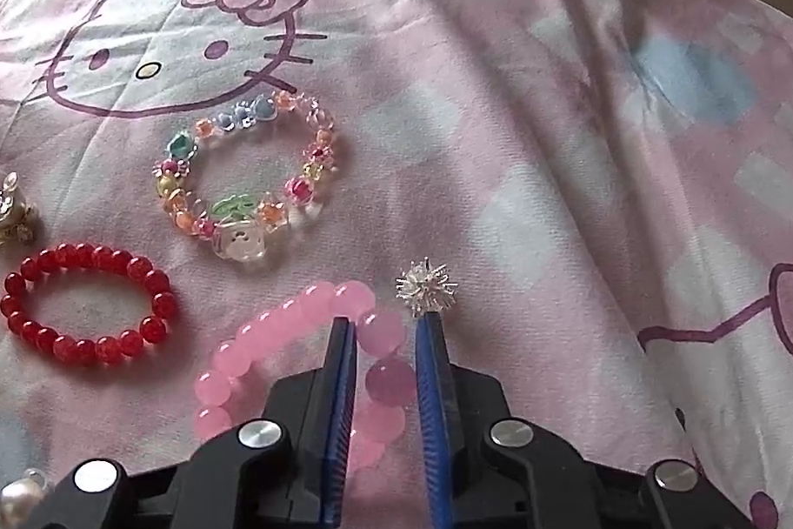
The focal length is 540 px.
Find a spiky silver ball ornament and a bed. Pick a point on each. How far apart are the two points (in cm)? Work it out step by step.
Spiky silver ball ornament: at (428, 287), depth: about 17.7 cm
Bed: at (563, 103), depth: about 23.7 cm
Difference across the image: about 10.0 cm
Depth difference = 23.7 - 17.7 = 6.0 cm
Straight-line distance = sqrt(difference across the image^2 + depth difference^2) = sqrt(10.0^2 + 6.0^2) = 11.7 cm
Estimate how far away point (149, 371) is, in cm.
16.7
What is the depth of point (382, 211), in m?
0.20
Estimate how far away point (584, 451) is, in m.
0.14
